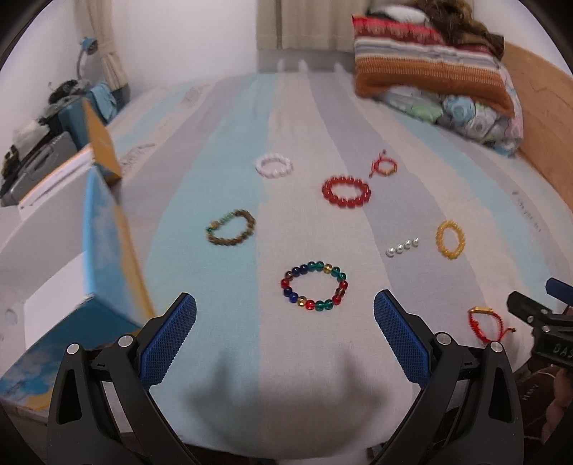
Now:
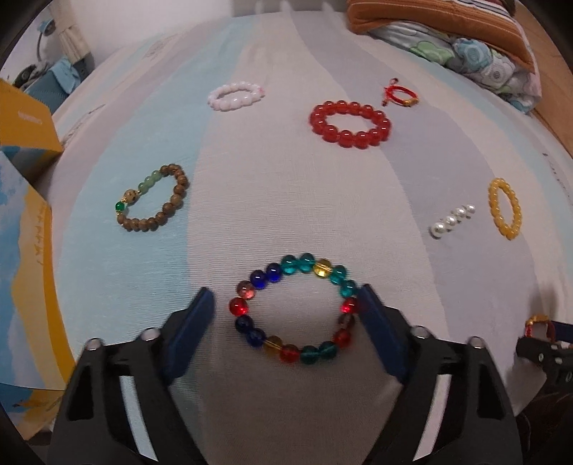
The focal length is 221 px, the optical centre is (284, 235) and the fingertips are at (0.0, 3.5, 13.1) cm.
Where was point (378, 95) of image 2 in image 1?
[368, 167]
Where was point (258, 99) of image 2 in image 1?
[290, 171]
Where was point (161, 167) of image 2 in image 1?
[234, 210]
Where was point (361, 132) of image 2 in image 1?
[351, 199]
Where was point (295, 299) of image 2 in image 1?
[313, 281]
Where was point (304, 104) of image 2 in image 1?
[319, 176]
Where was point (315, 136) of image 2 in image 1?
[324, 200]
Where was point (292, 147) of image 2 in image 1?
[311, 206]
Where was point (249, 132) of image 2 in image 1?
[286, 195]
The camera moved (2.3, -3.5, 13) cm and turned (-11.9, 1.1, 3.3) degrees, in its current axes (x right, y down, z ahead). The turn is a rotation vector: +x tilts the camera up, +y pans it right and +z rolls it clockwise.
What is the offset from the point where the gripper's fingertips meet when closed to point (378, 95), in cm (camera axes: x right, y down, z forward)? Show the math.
Same point in image 1: (368, 167)
Lens distortion: too large to triangulate
Estimated depth ≈ 21.6 cm
Right of the camera ≈ 11.7 cm
Down from the camera ≈ -17.5 cm
Offset = (right, down, depth) − fingertips = (11.7, -17.5, 21.6) − (0.0, 3.5, 13.1) = (11.7, -21.0, 8.5) cm
Between the fingers? no
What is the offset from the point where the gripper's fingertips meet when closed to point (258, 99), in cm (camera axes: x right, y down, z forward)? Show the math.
Same point in image 1: (290, 171)
Lens distortion: too large to triangulate
Estimated depth ≈ 20.5 cm
Right of the camera ≈ -2.8 cm
Down from the camera ≈ -14.8 cm
Offset = (right, down, depth) − fingertips = (-2.8, -14.8, 20.5) − (0.0, 3.5, 13.1) = (-2.8, -18.3, 7.4) cm
Between the fingers? no
